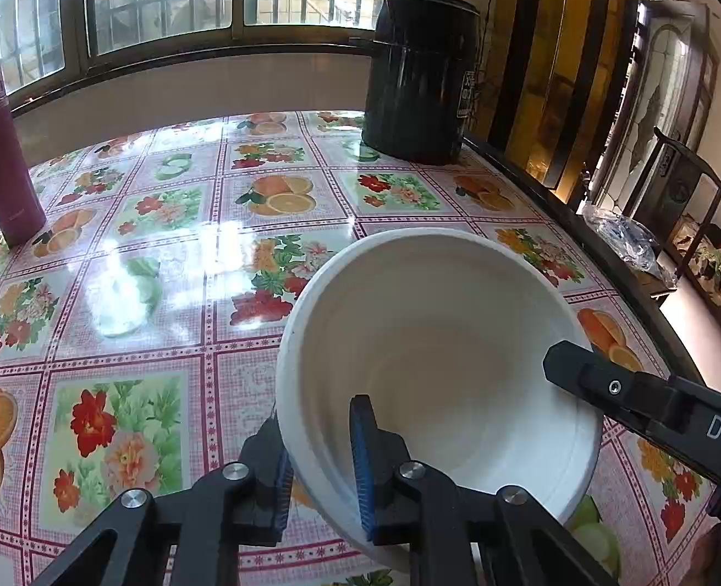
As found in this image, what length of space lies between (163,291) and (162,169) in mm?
247

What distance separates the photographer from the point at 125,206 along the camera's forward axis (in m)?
0.303

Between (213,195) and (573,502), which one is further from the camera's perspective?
(213,195)

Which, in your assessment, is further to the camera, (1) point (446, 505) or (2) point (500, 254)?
(2) point (500, 254)

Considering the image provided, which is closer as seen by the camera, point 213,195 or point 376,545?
point 376,545

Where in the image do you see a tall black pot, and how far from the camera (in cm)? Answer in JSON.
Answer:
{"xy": [419, 76], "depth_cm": 37.2}

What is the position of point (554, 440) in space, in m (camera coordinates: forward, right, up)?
(0.121, 0.087, -0.061)

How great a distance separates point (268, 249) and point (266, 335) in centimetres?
8.8

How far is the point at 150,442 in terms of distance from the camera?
143 mm

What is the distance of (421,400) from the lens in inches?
6.10

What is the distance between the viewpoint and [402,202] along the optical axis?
353mm

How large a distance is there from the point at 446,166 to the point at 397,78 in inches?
5.65

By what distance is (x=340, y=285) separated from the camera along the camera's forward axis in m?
0.132

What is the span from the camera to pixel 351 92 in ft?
3.774

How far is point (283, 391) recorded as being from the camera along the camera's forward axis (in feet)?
0.318

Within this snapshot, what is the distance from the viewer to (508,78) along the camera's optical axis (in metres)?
1.151

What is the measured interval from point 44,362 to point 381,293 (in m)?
0.233

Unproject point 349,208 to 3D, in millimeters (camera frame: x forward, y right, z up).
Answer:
(327, -10, 83)
